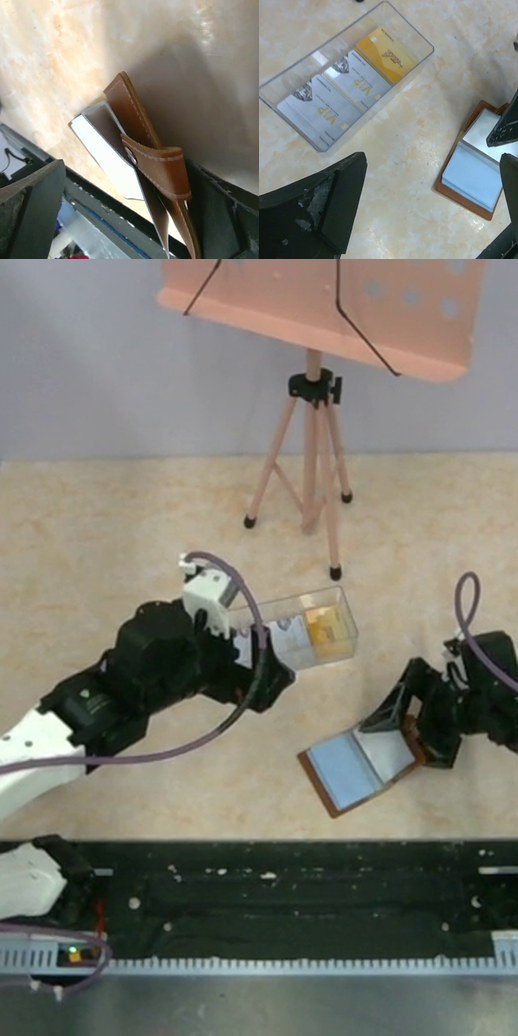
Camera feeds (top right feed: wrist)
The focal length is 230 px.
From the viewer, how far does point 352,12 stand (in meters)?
0.374

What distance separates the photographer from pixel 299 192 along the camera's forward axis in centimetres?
8.9

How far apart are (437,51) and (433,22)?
5.5 centimetres

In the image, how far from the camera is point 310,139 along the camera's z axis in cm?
31.4

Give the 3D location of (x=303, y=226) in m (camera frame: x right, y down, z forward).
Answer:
(-0.028, 0.033, 0.085)

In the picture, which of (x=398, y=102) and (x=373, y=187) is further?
(x=398, y=102)

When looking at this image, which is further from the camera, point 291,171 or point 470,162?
point 470,162

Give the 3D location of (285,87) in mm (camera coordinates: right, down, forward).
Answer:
(-131, -55, 331)

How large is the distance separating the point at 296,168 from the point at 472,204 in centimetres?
24.1

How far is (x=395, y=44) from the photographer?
0.360m

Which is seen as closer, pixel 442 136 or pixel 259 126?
pixel 259 126

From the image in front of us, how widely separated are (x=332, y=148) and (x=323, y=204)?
0.218 m

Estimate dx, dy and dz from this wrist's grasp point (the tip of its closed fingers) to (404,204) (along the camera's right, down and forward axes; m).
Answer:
(-0.005, 0.084, 0.174)

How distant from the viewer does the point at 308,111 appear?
0.324m

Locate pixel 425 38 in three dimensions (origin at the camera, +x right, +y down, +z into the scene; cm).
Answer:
(6.2, -15.2, 38.4)

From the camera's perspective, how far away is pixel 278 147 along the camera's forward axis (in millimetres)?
316

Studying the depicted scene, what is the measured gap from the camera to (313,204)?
0.092 m

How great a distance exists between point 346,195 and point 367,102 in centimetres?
22.4

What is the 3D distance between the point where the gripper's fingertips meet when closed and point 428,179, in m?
0.196

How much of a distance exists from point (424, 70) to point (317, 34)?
163 millimetres

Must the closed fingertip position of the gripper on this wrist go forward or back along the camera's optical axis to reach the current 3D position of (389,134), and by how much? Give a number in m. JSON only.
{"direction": "forward", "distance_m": 0.193}

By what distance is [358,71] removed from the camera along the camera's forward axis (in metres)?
0.345

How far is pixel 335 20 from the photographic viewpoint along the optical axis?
367mm

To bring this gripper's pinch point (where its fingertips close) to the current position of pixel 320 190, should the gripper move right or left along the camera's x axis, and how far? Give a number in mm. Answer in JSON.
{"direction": "left", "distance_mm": 53}

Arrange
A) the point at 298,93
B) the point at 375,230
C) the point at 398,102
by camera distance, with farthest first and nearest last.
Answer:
the point at 398,102
the point at 298,93
the point at 375,230

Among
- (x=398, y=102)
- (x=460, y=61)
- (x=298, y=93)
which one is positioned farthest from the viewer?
(x=460, y=61)
